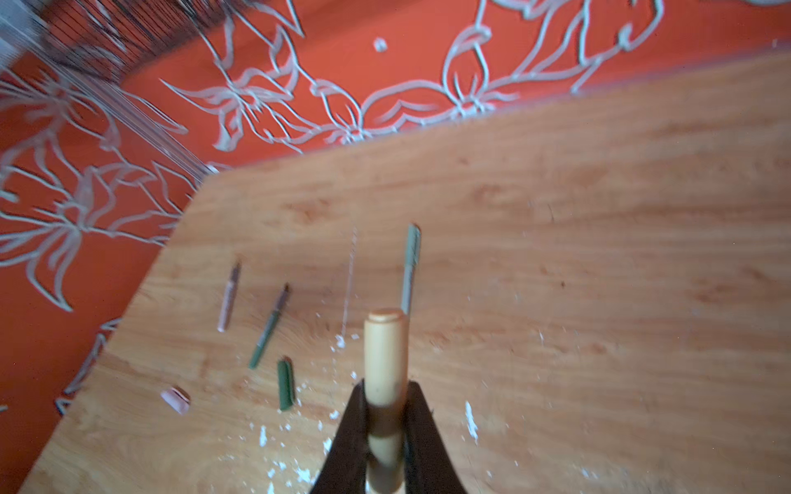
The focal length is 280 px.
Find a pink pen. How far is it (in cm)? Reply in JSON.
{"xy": [229, 297], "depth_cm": 48.5}
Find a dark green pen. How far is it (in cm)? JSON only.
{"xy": [284, 294], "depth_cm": 44.3}
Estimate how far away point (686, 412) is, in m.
0.22
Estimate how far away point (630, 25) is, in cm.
35.9
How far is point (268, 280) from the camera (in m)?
0.47
